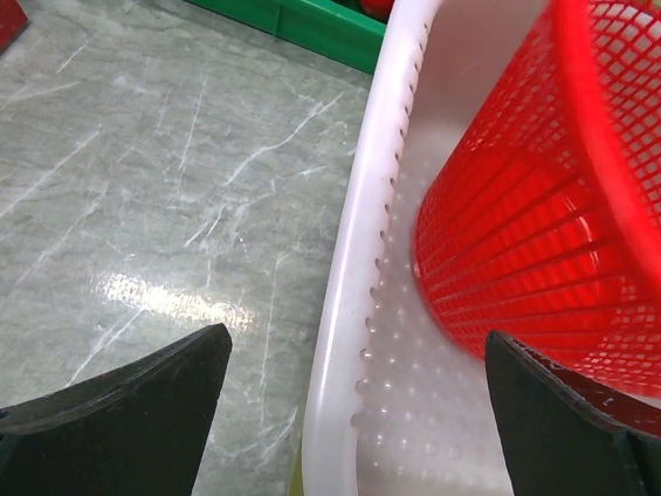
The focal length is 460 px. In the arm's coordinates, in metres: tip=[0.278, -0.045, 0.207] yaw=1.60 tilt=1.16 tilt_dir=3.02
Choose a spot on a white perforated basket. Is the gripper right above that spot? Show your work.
White perforated basket: at (406, 480)
Spot straight below the gripper: (348, 340)
Gap right in the image ≈ 0.090 m
Gap up in the image ≈ -0.073 m
Image right, in the arm's axes = (cos(yaw), sin(yaw)) = (cos(1.60), sin(1.60)) = (-0.029, 1.000)
Image up, in the arm's axes = (-sin(yaw), cos(yaw)) = (-1.000, -0.029)
Move = gap right × image right + gap up × image up = 0.090 × (-0.029, 1.000) + (-0.073) × (-1.000, -0.029) = (0.070, 0.092) m
New position = tip + move = (0.278, -0.045) + (0.070, 0.092) = (0.348, 0.047) m
Length of the move = √(0.070² + 0.092²) = 0.116 m
Lined up (within 0.02 m)? 0.116 ≥ 0.02, so no
